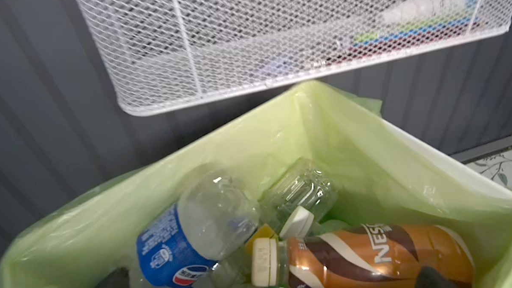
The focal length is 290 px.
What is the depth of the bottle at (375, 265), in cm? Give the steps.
Actual size ≈ 15.6 cm
Edges: (252, 262), (473, 269)
Apparent size = √((473 - 252)² + (269 - 262)²) = 221 px
Depth = focal length · actual size / apparent size = 290 · 15.6 / 221 = 20.5 cm
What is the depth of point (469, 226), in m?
0.209
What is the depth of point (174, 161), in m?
0.241
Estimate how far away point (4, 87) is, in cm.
31.3
